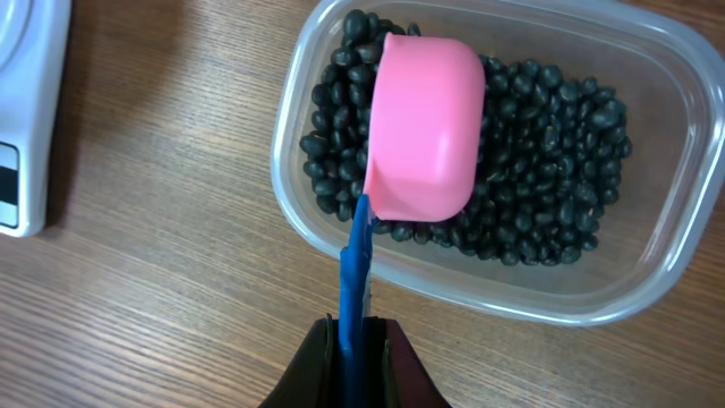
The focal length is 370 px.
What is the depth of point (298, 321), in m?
0.231
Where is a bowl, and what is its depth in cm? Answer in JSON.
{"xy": [549, 298], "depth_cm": 14.1}
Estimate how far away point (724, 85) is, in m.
0.122
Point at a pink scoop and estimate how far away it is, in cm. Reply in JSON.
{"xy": [426, 112], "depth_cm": 12.6}
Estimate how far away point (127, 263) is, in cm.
24.6
